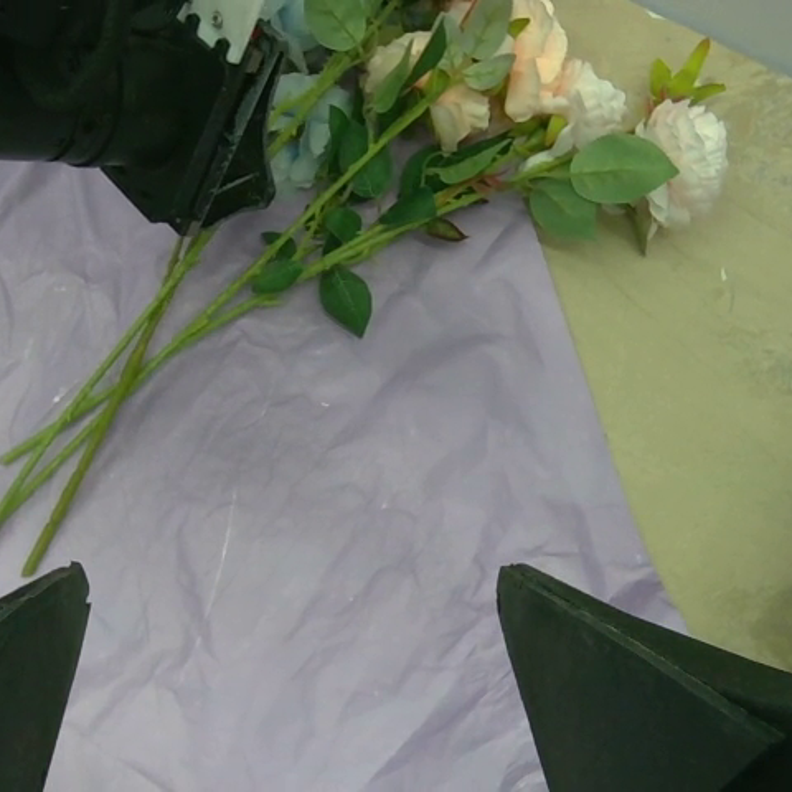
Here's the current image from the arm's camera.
Q1. am i left of the paper located at x=335, y=471
A1. yes

Q2. Side of the bloom located at x=682, y=127 with respect to the end effector: left or right?
A2. right

Q3. Question for the scene: gripper goes 420 mm ahead in its facing direction — is the paper located at x=335, y=471 still beyond it?
A3. no

